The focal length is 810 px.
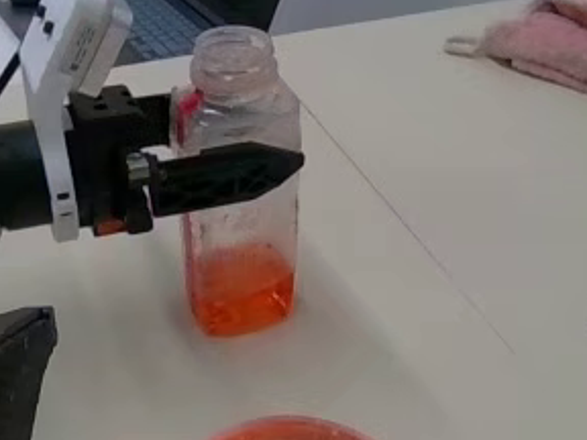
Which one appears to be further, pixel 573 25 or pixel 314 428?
pixel 573 25

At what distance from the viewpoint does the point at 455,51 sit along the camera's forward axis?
0.71 meters

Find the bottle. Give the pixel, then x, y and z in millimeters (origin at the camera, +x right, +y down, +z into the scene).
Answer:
(235, 214), at (-28, -2, 378)

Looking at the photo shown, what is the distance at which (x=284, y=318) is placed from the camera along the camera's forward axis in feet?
1.43

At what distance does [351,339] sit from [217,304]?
2.93 inches

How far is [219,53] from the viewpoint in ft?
1.19

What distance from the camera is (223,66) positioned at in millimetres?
359

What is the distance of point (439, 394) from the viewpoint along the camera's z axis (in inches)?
15.74

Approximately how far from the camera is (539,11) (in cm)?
74.3

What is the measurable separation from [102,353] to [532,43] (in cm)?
45.6

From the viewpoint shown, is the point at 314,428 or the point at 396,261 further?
the point at 396,261

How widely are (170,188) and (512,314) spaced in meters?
0.21

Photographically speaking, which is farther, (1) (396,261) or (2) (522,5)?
(2) (522,5)

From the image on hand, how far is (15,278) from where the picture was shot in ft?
1.46

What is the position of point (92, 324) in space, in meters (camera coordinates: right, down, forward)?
(-0.107, 0.056, 0.420)

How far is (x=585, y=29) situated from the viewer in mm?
706

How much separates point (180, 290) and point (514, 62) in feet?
1.25

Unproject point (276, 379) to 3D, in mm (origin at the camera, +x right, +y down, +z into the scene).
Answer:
(-9, 80, 400)
